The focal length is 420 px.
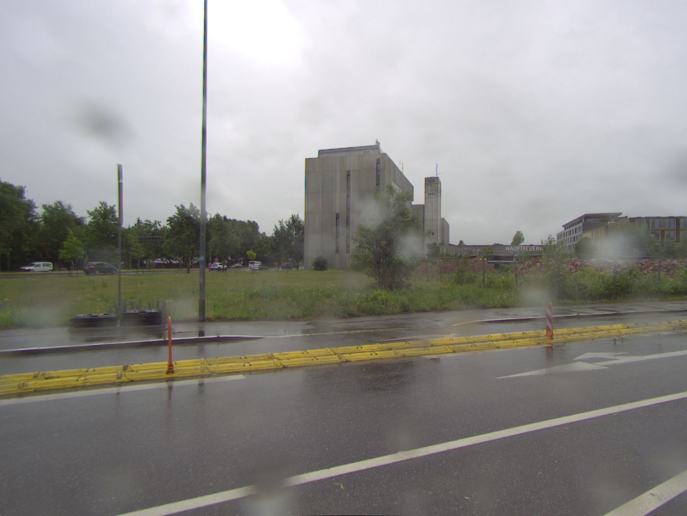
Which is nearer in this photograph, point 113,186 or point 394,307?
point 113,186

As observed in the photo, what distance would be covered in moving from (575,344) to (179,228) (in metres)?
64.7

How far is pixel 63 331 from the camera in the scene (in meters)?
9.60

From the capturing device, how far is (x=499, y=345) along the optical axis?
7982 mm

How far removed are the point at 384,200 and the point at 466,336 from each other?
13.0m

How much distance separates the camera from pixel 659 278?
20.4 meters

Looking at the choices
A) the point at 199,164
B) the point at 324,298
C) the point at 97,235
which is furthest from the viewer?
the point at 97,235

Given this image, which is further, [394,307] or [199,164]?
[394,307]

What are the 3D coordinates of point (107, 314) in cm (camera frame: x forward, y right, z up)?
(943, -518, -119)

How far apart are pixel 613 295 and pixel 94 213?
86097 mm

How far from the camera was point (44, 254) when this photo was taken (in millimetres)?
79684

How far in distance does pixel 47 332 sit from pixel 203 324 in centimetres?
320

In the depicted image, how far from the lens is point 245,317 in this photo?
1116 centimetres

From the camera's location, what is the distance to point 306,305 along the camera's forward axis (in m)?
12.6

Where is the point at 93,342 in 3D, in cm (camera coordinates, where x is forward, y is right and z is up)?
(780, -453, -146)

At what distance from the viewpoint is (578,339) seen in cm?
824

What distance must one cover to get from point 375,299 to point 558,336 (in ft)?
20.8

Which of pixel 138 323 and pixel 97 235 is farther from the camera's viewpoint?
pixel 97 235

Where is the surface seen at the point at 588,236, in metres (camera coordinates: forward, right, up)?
(73.82, 43.38, 3.69)

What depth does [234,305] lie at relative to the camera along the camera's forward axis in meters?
12.4

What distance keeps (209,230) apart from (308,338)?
57563mm

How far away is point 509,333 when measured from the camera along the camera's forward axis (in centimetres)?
900

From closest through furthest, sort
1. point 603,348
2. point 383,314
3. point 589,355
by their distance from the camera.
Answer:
point 603,348, point 589,355, point 383,314
